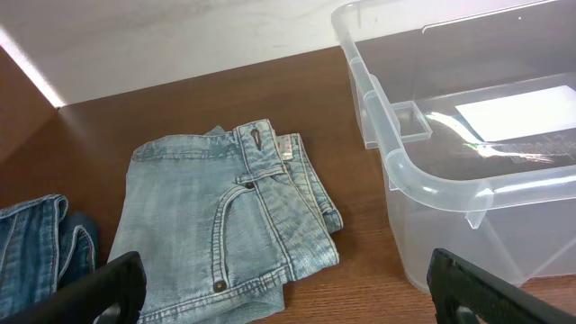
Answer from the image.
I want to point straight at the container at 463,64. In my camera view, up or down? -> up
If the end effector travels 200 millimeters straight along where it's pointed, does it stop short of the denim at 49,241? -> no
How far left/right must the TCP travel to sit in line with the denim at 49,241, in millimeters? Use signs: + is right. -> -212
What lateral offset separates the container from the gripper's fingertips, in millimeters? Count right as positive. -> 208
What's the remaining forward stroke to the container, in millimeters? -> 291
